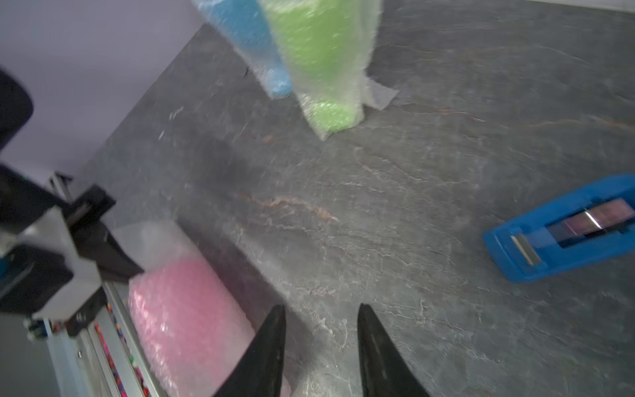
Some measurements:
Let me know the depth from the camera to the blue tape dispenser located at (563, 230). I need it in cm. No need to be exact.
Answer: 20 cm
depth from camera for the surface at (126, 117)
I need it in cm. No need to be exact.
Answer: 54 cm
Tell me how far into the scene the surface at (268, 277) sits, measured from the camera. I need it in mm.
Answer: 300 mm
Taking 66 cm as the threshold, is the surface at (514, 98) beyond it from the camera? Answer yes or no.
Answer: No
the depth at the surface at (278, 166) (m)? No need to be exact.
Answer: 0.36 m
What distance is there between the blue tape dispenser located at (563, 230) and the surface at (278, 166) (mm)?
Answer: 331 mm
